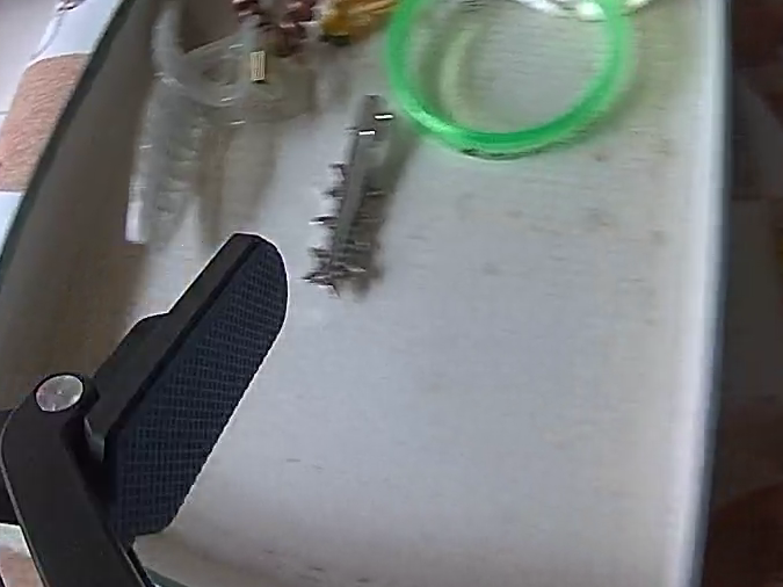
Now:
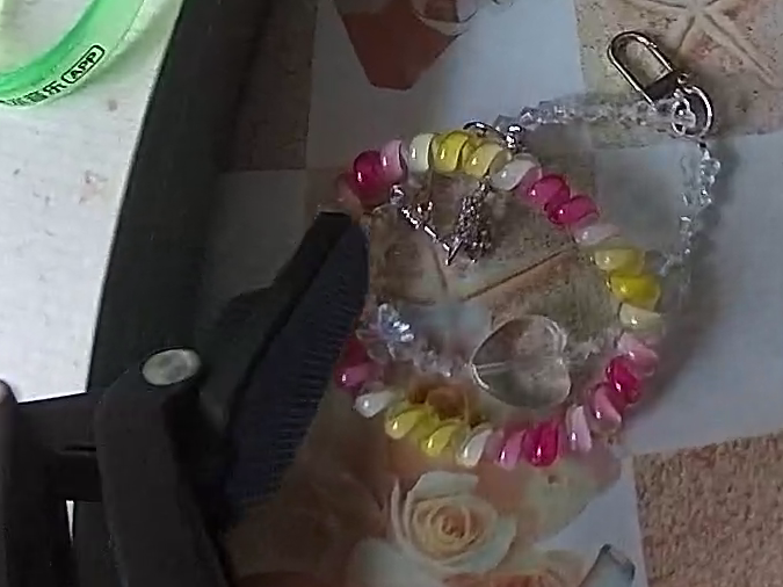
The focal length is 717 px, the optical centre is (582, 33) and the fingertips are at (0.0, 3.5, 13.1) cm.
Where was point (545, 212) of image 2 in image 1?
out of view
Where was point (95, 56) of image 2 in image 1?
[598, 120]
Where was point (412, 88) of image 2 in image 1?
out of view
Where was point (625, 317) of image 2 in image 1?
out of view
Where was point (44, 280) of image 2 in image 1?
[561, 298]
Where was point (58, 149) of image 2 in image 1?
[551, 192]
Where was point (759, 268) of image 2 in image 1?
out of view
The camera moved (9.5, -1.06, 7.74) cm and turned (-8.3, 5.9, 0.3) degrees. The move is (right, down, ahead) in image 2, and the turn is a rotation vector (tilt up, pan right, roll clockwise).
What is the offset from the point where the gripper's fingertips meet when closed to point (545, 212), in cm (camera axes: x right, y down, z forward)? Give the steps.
Same point in image 1: out of view, so can't triangulate
Estimated depth: about 13.5 cm
Right of the camera = (x - centre x) * depth / focal length = (545 - 582) * 13.5 / 717 = -0.7 cm
Down from the camera = (y - centre y) * depth / focal length = (212 - 33) * 13.5 / 717 = 3.4 cm
From the fingertips = (right, down, depth) - fingertips = (-0.7, 3.4, 13.5) - (0.0, 3.5, 13.1) = (-0.7, -0.1, 0.4) cm
Would the fingertips close on that exact spot? yes
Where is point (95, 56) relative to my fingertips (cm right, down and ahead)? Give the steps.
Same point in image 1: (598, 120)
Lens distortion: too large to triangulate
Estimated depth: about 14.0 cm
Right of the camera: about -11.4 cm
Down from the camera: about 0.5 cm
From the fingertips = (right, down, depth) - fingertips = (-11.4, 0.5, 14.0) - (0.0, 3.5, 13.1) = (-11.4, -3.0, 0.9) cm
Would the fingertips close on that exact spot? no
